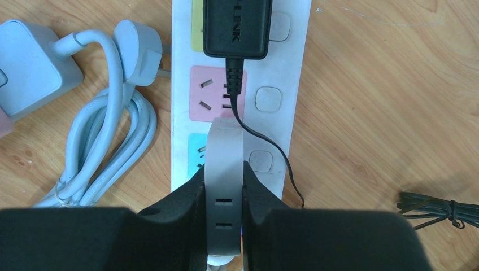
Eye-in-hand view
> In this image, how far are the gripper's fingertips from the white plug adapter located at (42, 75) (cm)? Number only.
12.4
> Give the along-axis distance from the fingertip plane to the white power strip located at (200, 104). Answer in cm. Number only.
3.0
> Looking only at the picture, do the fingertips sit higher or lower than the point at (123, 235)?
higher
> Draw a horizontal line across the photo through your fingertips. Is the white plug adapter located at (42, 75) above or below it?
above
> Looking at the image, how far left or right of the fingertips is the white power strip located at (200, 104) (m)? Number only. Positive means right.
-0.017
